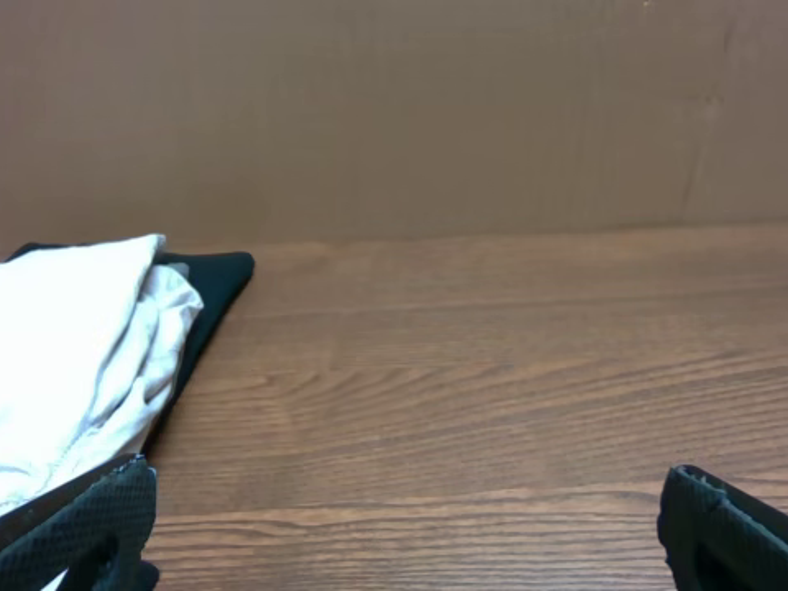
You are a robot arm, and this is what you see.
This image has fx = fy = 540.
What distance lies between the black garment near column 220, row 271 and the tips of the gripper?
a. 9.2 inches
b. 17.6 inches
c. 33.6 inches
b. 17.6 inches
